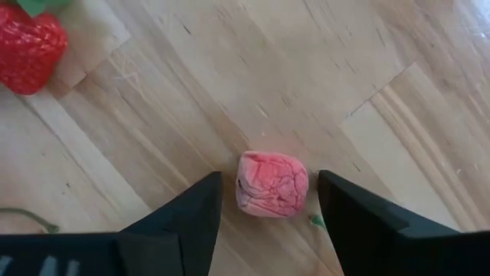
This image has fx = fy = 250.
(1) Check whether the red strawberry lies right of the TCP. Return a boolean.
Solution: false
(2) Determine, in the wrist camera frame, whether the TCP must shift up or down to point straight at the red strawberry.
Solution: up
